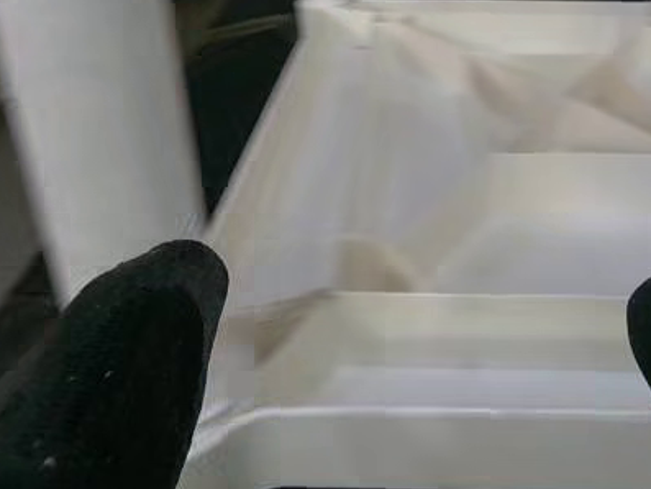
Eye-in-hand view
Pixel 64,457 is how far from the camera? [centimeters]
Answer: Around 6.4 cm.
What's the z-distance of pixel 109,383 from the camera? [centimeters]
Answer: Around 7.0 cm.
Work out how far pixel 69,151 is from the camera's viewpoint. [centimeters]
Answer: Around 16.3 cm.
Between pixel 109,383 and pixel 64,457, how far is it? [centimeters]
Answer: Around 0.8 cm.
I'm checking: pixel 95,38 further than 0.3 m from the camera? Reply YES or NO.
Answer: NO.
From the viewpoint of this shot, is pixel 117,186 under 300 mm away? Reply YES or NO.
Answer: YES.
